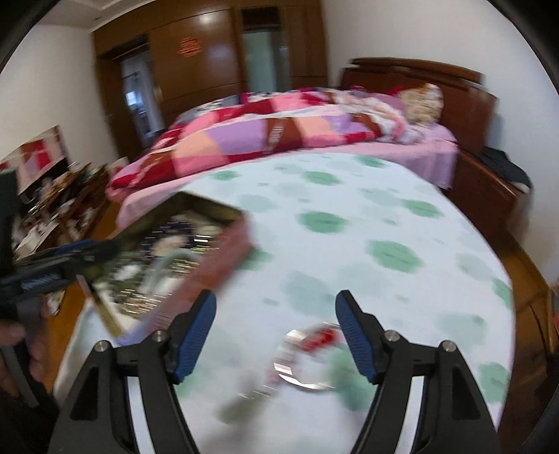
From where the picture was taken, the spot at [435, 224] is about 242 millimeters away.
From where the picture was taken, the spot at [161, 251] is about 263 millimeters away.
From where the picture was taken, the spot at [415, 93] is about 1015 millimeters away.
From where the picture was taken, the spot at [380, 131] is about 902 millimeters away.
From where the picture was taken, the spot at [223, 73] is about 2315 millimeters away.
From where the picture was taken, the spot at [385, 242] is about 237 millimeters away.
